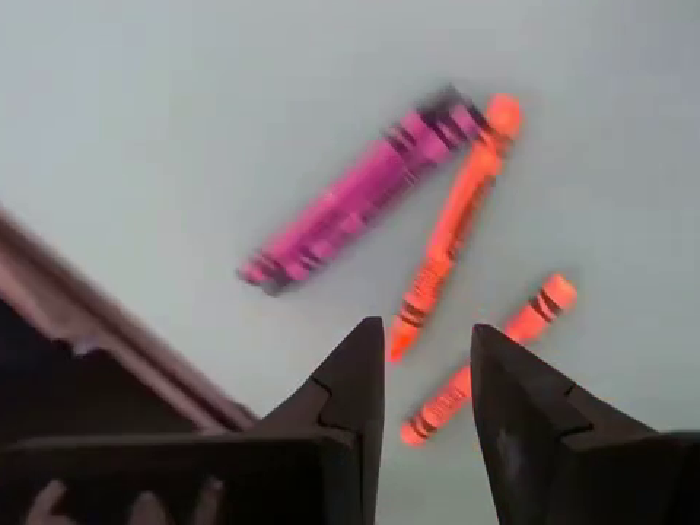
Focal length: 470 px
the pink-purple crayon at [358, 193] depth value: 14.9 centimetres
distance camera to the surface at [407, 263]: 15.8 centimetres
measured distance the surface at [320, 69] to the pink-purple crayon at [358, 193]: 4.0 centimetres
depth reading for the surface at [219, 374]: 18.9 centimetres
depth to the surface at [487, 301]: 15.5 centimetres
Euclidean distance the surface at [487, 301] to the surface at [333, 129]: 7.5 centimetres
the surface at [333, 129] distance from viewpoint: 15.1 centimetres
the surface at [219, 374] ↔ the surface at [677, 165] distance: 17.3 centimetres
